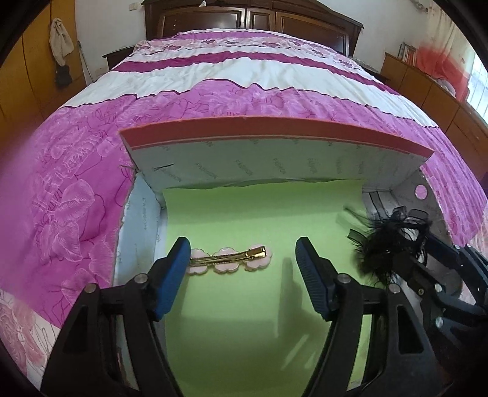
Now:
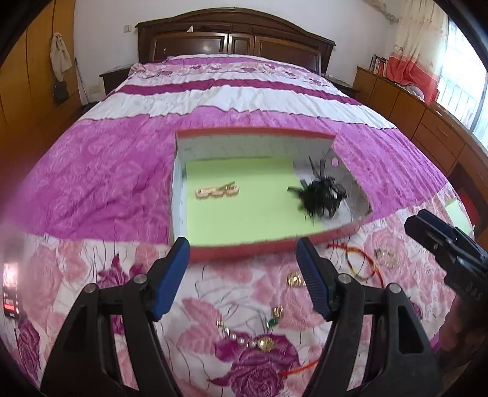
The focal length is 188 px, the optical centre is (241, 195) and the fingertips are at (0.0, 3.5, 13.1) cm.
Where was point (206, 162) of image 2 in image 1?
[206, 190]
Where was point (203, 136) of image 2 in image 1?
[192, 141]
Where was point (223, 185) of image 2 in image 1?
[240, 250]
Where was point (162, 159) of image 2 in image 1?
[128, 178]
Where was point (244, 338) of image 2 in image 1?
out of view
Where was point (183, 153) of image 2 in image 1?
[152, 175]
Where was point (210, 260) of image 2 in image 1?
out of view
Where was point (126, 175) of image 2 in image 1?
[72, 208]
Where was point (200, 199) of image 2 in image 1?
[192, 275]
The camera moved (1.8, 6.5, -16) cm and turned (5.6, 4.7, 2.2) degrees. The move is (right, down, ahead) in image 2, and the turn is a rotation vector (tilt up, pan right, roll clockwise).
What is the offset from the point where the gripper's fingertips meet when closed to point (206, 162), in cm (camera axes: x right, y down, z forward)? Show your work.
Same point in image 1: (206, 190)
Lens distortion: small
With the camera's turn undone = (206, 190) rotated by (-5.6, -4.7, -2.2) degrees = (190, 210)
Parallax in y = 210 - 162 = 48 px
Pixels from centre = 210 - 195 = 15 px
Depth = (focal length * move down - pixels from centre * move ahead) / parallax = (188 * 6.5 - 15 * (-16)) / 48 = (1222 - (-240)) / 48 = 1462 / 48 = 30.5 cm
Right of the camera ~ -5.7 cm
Down from the camera ~ -5.5 cm
Offset = (right, down, depth) - fingertips = (-5.7, -5.5, 30.5) - (0.0, 3.5, 13.1) = (-5.7, -9.0, 17.4) cm
If I closed now, would that point be between the fingertips? no
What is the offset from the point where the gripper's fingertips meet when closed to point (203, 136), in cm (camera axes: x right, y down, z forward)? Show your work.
Same point in image 1: (192, 141)
Lens distortion: small
With the camera's turn undone = (192, 141) rotated by (-5.6, -4.7, -2.2) degrees = (175, 162)
Parallax in x = 175 - 203 = -28 px
Pixels from centre = 175 - 241 = -66 px
Depth = (focal length * move right - pixels from centre * move ahead) / parallax = (188 * 1.8 - (-66) * (-16)) / (-28) = (338.4 - 1056) / (-28) = -717.6 / (-28) = 25.6 cm
Right of the camera ~ -5.4 cm
Down from the camera ~ -8.4 cm
Offset = (right, down, depth) - fingertips = (-5.4, -8.4, 25.6) - (0.0, 3.5, 13.1) = (-5.4, -11.9, 12.5) cm
If I closed now, would that point be between the fingertips? no
